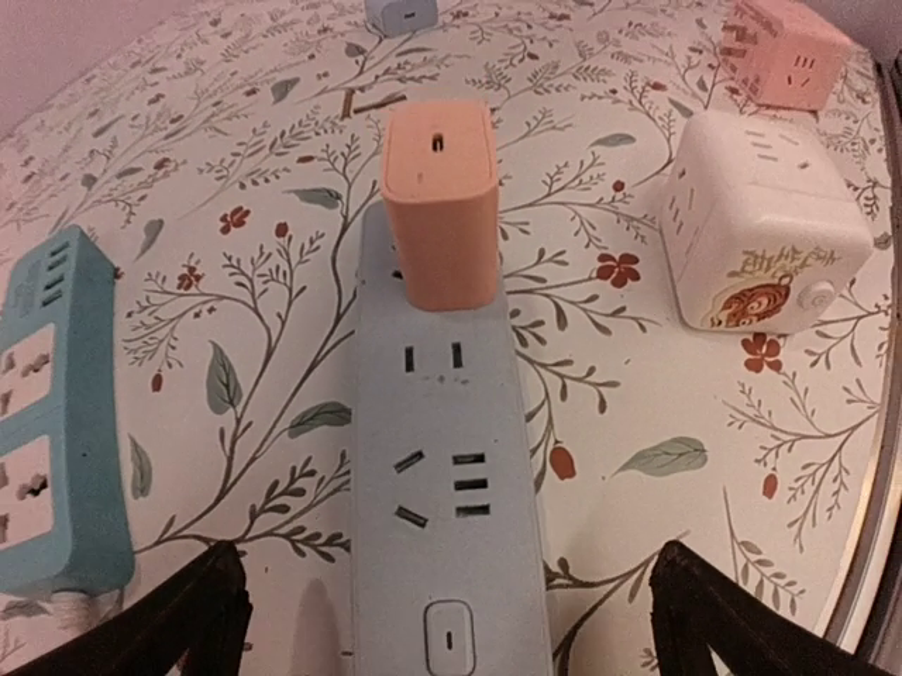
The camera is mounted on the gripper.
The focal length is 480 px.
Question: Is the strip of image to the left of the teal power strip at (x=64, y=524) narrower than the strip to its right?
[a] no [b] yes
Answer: b

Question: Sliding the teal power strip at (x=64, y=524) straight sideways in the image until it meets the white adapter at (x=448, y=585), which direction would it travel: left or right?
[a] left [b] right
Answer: b

